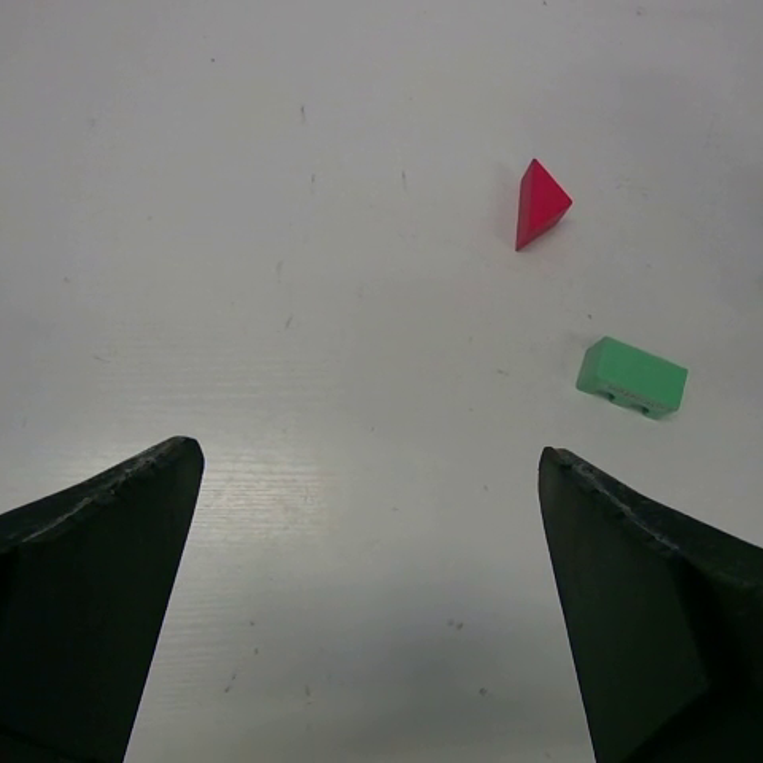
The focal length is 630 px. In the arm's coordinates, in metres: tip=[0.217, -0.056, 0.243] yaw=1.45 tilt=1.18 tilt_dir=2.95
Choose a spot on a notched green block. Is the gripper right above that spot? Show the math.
Notched green block: at (636, 380)
Where the gripper would land: (321, 526)
Offset right in the picture ≈ 0.193 m
Offset up in the picture ≈ 0.089 m
Picture right, in the arm's axes = (cos(yaw), sin(yaw)) = (cos(1.45), sin(1.45)) = (0.121, 0.993)
Picture up, in the arm's axes = (-sin(yaw), cos(yaw)) = (-0.993, 0.121)
Move = offset right · picture right + offset up · picture up = 0.193 · (0.121, 0.993) + 0.089 · (-0.993, 0.121) = (-0.065, 0.202) m
Goal = tip + move = (0.217, -0.056) + (-0.065, 0.202) = (0.152, 0.146) m
Length of the move = √((-0.065)² + 0.202²) = 0.212 m
Lined up (within 0.02 m)? 0.212 ≥ 0.02, so no
